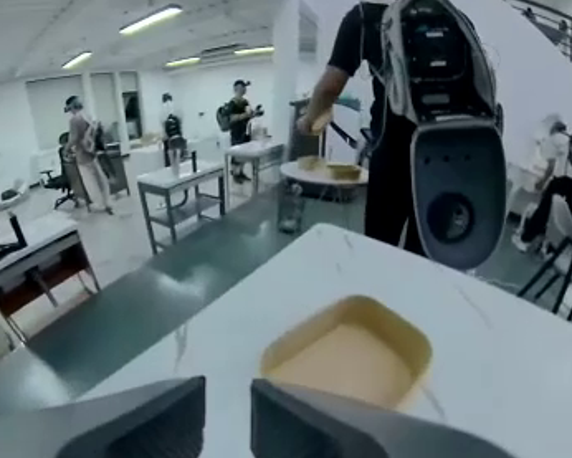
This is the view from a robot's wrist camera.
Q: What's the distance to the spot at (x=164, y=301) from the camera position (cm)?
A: 128.9 centimeters.
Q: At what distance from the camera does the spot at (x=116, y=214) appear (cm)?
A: 267.9 centimeters.
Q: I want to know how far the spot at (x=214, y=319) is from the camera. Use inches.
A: 11.5 inches.
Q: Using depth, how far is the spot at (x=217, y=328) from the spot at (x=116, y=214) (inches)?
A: 124.2 inches.
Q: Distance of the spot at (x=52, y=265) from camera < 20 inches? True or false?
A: False.
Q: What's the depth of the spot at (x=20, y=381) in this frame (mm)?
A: 635 millimeters.
